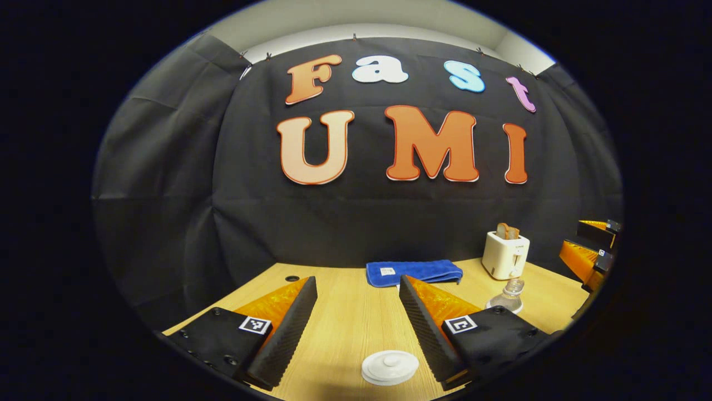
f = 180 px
depth from camera for the surface at (207, 160)
53.0 centimeters.
the camera and the surface at (213, 252) more than 90 centimeters apart?
No.
Depth reading at the surface at (222, 206)?
60.9 centimeters.
So how far away from us is the surface at (312, 245) in this picture?
69.4 centimeters.
Depth of the surface at (323, 159) from the viewer?
63.9 centimeters.
How far is it from the surface at (312, 245) over to the surface at (294, 136)?
50.7 centimeters.
i need the depth for the surface at (294, 136)
62.8 centimeters.
I need the actual distance from the surface at (207, 160) to the surface at (213, 252), not the on-screen one.
44.9 centimeters.
